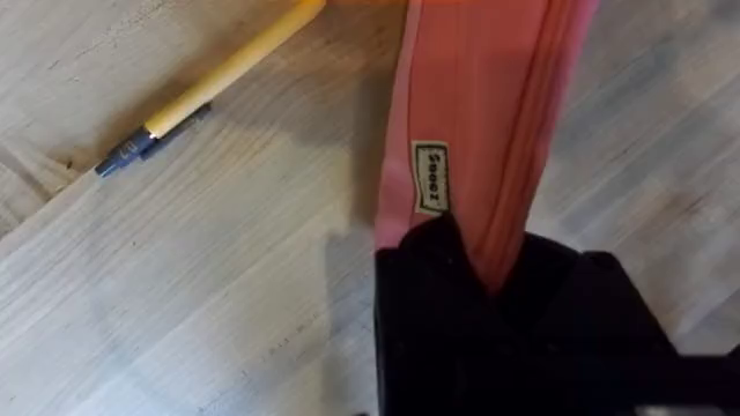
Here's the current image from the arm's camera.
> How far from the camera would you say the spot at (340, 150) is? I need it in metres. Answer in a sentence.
Along the camera's viewing axis, the spot at (340, 150) is 0.236 metres out.
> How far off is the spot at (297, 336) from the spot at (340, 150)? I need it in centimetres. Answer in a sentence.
The spot at (340, 150) and the spot at (297, 336) are 11.2 centimetres apart.
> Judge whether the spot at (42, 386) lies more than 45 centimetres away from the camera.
No.
